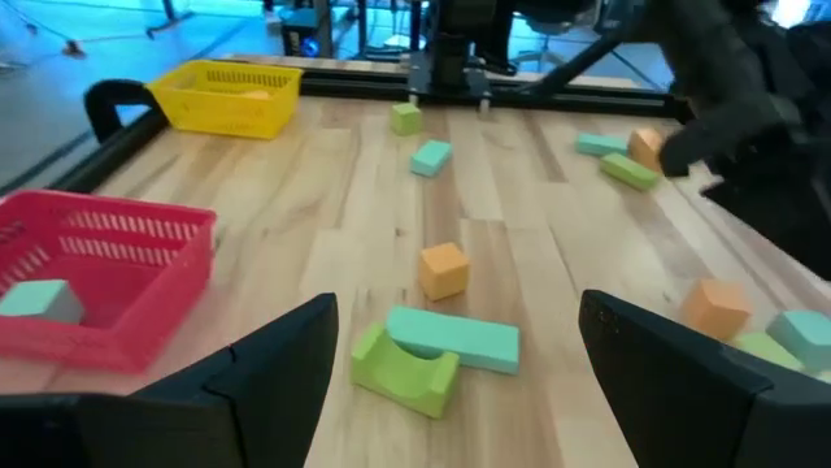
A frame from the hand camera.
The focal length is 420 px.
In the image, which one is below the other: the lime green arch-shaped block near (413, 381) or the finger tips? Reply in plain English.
In the image, the lime green arch-shaped block near (413, 381) is below the finger tips.
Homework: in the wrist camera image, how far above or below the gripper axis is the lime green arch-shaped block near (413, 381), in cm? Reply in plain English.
Roughly 11.7 centimetres down.
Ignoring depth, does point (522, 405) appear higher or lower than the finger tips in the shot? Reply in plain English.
In the shot, point (522, 405) appears lower than the finger tips.
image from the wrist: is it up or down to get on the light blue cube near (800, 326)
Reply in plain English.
Needs to go down.
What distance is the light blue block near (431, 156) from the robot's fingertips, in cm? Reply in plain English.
Approximately 38.4 centimetres.
